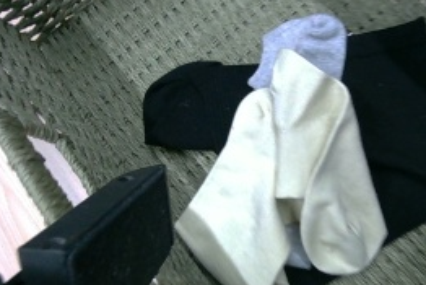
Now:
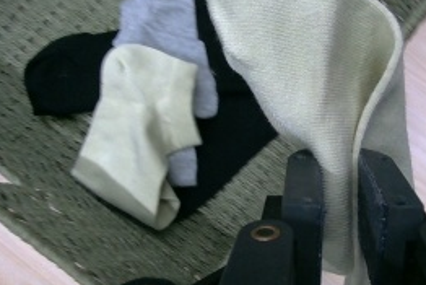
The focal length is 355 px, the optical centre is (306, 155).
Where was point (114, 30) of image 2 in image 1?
[248, 64]
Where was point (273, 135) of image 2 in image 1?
[413, 225]
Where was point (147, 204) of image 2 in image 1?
out of view
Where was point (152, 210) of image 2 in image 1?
out of view
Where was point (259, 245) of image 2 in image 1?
on the gripper
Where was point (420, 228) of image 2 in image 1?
on the gripper
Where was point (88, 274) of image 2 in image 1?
out of view
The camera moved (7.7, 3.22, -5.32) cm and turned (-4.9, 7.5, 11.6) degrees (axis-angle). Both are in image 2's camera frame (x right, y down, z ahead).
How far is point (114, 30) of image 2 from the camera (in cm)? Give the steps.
Same point in image 1: (248, 64)
Lens distortion: small
Corrected for the turn = (248, 64) rotated by (4.9, -7.5, -11.6) degrees = (176, 47)
Parallax in x = 176 − 114 = 62 px
Pixels from centre = 176 − 306 = -130 px
Depth = (focal length × move right − pixels from centre × move ahead) / parallax = (355 × 7.7 − (-130) × (-5.32)) / 62 = (2733.5 − 691.6) / 62 = 2041.9 / 62 = 32.9 cm
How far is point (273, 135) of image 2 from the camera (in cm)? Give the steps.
Same point in image 1: (413, 225)
Lens distortion: small
Corrected for the turn = (413, 225) rotated by (4.9, -7.5, -11.6) degrees = (372, 175)
Parallax in x = 372 − 273 = 99 px
Pixels from centre = 372 − 306 = 66 px
Depth = (focal length × move right − pixels from centre × move ahead) / parallax = (355 × 7.7 − 66 × (-5.32)) / 99 = (2733.5 − (-351.12)) / 99 = 3084.62 / 99 = 31.2 cm
